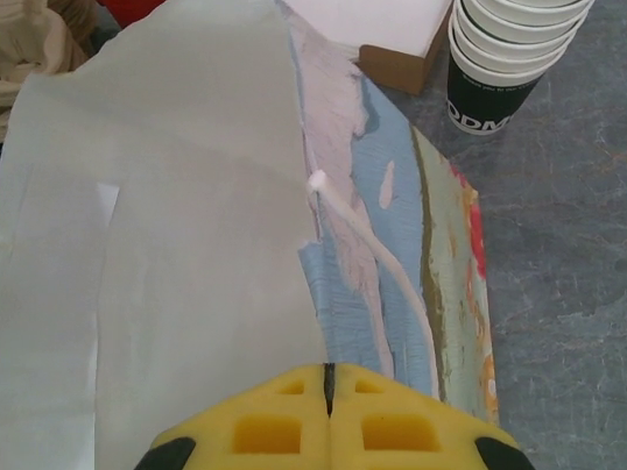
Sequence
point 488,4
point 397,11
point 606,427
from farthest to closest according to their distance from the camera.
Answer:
1. point 397,11
2. point 606,427
3. point 488,4

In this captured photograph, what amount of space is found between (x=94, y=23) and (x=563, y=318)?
539 mm

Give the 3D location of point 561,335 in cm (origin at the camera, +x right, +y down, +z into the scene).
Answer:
(20.2, 8.2, 36.5)

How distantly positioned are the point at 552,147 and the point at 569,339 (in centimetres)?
17.6

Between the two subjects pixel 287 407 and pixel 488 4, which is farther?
pixel 488 4

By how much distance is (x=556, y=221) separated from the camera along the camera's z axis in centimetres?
39.3

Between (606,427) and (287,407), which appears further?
(606,427)

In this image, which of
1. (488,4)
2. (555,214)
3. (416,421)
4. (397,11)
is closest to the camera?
(416,421)

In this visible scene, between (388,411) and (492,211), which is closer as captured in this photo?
(388,411)

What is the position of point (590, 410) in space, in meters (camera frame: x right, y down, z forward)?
(0.214, 0.136, 0.347)

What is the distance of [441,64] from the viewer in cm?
45.4

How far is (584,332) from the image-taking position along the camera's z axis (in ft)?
1.19

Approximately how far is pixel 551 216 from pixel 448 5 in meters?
0.22

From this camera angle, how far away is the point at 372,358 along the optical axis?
4.15 inches

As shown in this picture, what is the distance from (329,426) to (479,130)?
400 mm

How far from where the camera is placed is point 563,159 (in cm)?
40.9

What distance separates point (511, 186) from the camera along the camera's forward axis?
0.41 m

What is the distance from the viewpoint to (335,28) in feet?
1.41

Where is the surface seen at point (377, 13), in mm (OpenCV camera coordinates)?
(62, -215, 429)

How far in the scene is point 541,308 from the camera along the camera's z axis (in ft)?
1.23

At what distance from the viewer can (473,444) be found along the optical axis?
62mm

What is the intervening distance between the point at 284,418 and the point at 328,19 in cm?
43.6

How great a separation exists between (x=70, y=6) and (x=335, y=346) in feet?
1.59
